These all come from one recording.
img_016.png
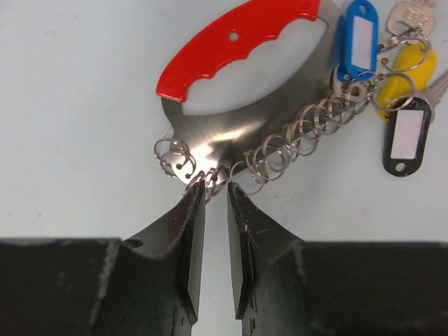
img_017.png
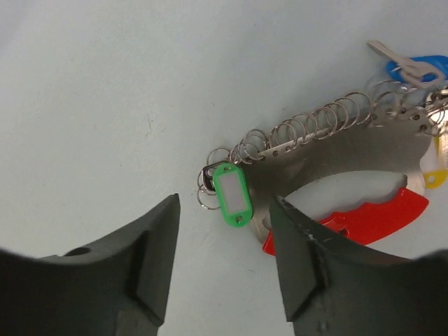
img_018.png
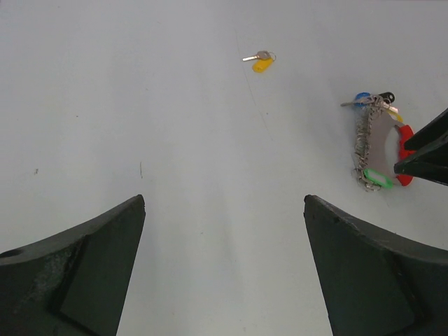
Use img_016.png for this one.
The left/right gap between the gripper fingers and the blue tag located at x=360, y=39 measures 8.6 cm right.
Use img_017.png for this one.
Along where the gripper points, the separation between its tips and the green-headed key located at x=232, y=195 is 3.8 cm.
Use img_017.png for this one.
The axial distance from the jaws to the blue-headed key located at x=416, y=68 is 9.2 cm.
